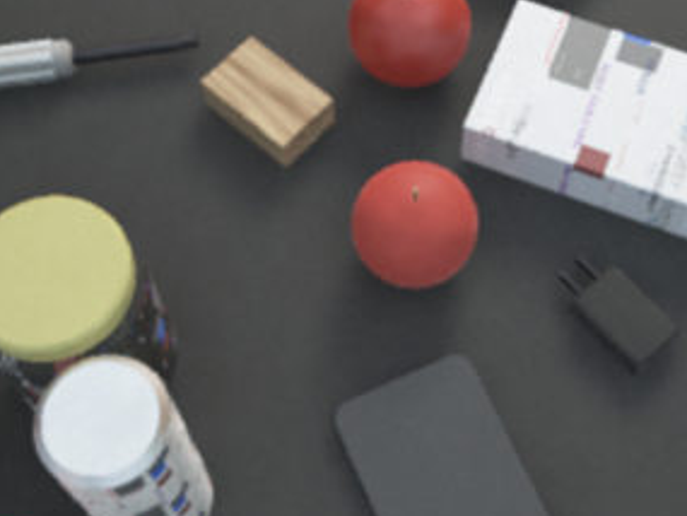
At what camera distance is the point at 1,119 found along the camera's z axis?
724mm

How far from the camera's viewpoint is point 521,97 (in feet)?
2.216

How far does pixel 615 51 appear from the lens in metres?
0.685

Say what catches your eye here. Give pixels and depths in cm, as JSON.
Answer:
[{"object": "can", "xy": [124, 454], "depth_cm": 50.7}]

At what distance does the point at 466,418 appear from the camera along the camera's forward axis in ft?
2.089

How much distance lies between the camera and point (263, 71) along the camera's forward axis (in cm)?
70.2

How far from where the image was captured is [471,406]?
0.639m
